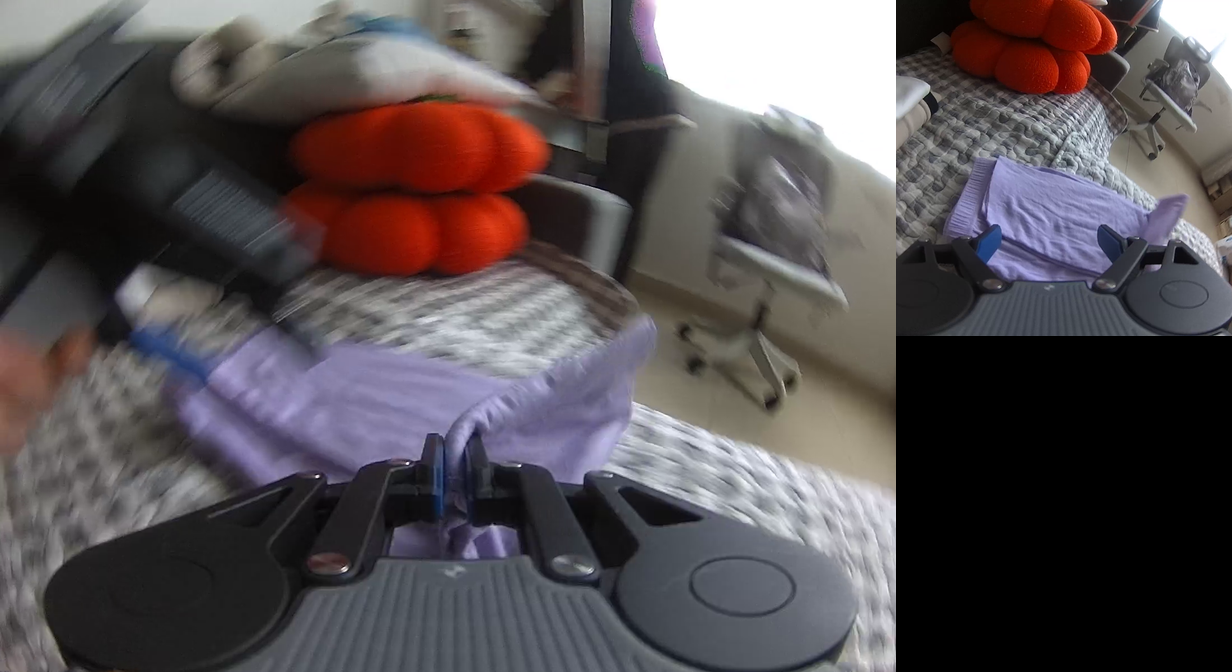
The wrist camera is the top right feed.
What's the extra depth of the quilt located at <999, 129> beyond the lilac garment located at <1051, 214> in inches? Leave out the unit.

2.9

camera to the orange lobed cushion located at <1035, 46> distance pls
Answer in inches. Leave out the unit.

13.2

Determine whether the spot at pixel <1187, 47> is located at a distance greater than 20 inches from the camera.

Yep.

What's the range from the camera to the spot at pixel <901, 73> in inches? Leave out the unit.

9.4

